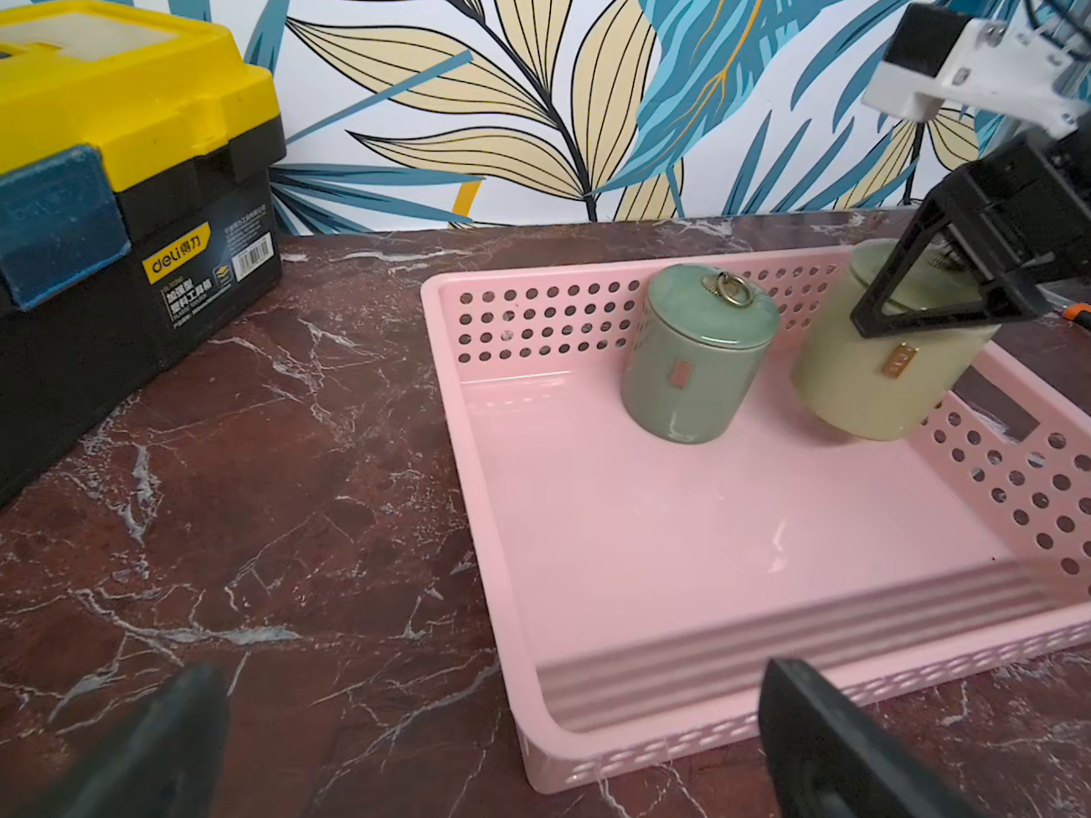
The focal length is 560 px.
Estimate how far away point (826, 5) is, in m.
0.562
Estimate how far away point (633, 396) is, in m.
0.383
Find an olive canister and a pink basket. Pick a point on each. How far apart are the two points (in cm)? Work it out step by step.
Olive canister: at (702, 344), depth ~ 32.6 cm
Pink basket: at (930, 558), depth ~ 32.9 cm
Gap in the image plane ~ 17.9 cm
Depth gap = 32.9 - 32.6 = 0.3 cm
Distance = sqrt(gap in the image plane**2 + depth gap**2) = sqrt(17.9**2 + 0.3**2) = 17.9 cm
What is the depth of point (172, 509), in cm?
31.9
